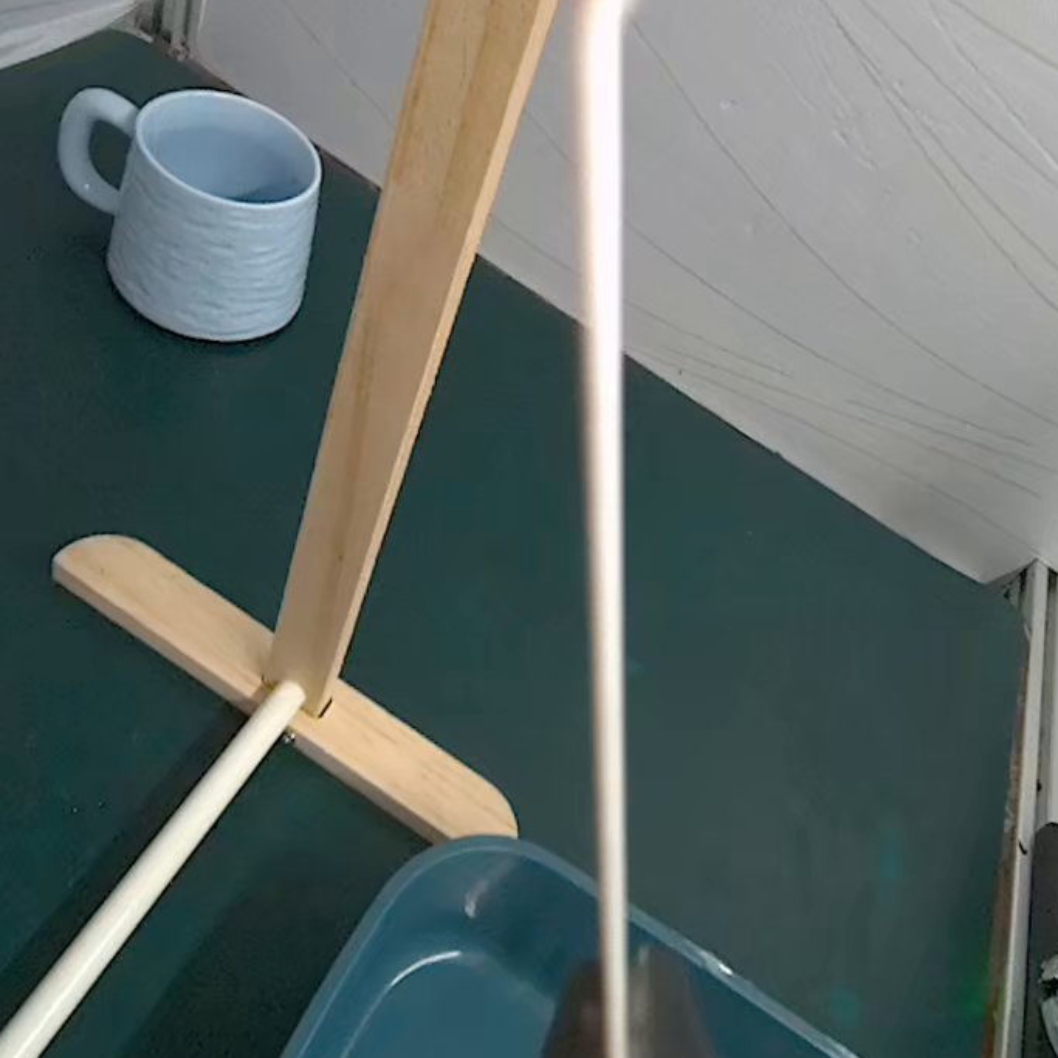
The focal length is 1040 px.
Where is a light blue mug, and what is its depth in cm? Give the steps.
Position in the image: (214, 233)
Opposite edges: (186, 334), (189, 90)
Apparent size = √((189 − 186)² + (334 − 90)²) = 244 px
Actual size ≈ 12.1 cm
Distance = focal length × actual size / apparent size = 1040 × 12.1 / 244 = 51.6 cm
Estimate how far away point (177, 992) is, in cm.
36.0
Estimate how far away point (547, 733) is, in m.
0.483
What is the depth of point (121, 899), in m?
0.352
